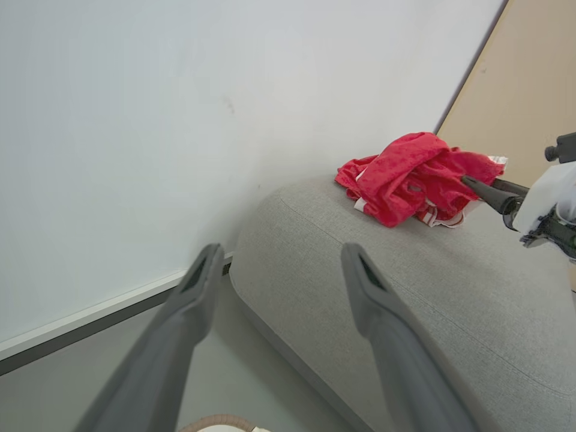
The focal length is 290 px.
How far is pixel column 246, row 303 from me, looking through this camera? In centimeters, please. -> 58.6cm.
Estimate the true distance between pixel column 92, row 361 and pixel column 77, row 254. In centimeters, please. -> 21.2cm.
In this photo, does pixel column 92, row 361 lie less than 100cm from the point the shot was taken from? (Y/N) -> Y.
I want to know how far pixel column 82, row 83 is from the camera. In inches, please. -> 13.1in.
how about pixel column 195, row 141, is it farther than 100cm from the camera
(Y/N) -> N.
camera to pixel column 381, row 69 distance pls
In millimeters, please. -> 836mm.
